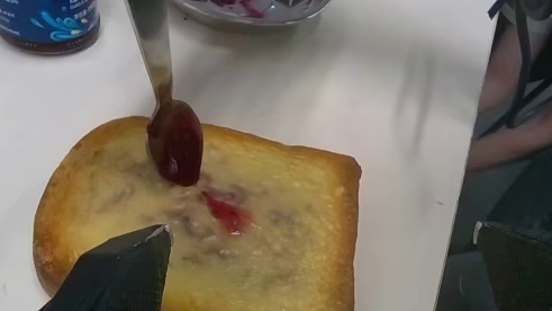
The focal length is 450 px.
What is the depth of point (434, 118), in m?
0.301
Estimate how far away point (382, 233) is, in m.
0.234
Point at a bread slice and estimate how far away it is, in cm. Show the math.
Location: (268, 289)
Edge pixels: (40, 200), (352, 274)
Size in the image = √((352 − 40)² + (274 − 200)²) = 321 px
Real size ≈ 13.8 cm
Depth = focal length × real size / size in the image = 450 × 13.8 / 321 = 19.3 cm
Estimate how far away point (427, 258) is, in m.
0.230
